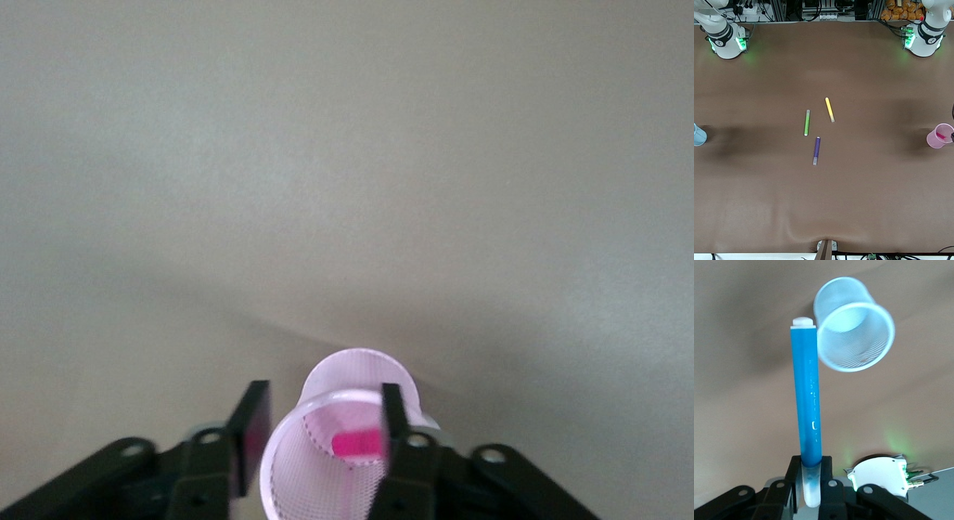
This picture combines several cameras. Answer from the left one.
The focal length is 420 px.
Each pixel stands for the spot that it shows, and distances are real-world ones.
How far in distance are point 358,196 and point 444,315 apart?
0.326ft

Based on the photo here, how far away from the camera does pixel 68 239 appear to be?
0.956 feet

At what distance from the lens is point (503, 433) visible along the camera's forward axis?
0.941ft

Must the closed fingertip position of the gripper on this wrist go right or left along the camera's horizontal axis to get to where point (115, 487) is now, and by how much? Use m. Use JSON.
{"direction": "left", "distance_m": 0.045}

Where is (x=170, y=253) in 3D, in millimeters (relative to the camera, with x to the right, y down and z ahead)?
(-124, -7, 290)

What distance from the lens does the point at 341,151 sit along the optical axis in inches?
11.13

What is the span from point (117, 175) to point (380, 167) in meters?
0.18

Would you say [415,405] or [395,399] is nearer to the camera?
[395,399]

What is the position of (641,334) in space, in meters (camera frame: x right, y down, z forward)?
(0.197, 0.047, 0.281)

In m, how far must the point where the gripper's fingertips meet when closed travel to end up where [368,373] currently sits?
0.10

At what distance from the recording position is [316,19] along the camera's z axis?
28.0 cm

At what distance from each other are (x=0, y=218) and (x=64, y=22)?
0.14m

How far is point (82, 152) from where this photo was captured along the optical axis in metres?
0.29

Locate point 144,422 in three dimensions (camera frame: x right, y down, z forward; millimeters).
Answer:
(-145, 112, 295)

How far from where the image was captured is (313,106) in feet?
0.93

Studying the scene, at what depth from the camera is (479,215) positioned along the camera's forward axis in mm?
281

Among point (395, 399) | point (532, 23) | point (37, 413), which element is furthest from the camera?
point (37, 413)

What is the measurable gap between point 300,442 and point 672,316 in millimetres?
261

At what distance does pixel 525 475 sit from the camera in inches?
3.98

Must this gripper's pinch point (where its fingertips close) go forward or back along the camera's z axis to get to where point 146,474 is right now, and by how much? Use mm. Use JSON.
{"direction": "back", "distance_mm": 57}

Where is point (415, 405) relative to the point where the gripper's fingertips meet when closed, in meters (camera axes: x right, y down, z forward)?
(0.054, 0.032, 0.115)

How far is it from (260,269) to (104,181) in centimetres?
12.5

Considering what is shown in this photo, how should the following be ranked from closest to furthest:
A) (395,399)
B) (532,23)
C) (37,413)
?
1. (395,399)
2. (532,23)
3. (37,413)

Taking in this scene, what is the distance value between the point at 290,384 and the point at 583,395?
7.91 inches

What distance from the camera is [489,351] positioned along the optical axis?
0.28 metres

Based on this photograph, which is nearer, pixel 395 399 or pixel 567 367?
pixel 395 399
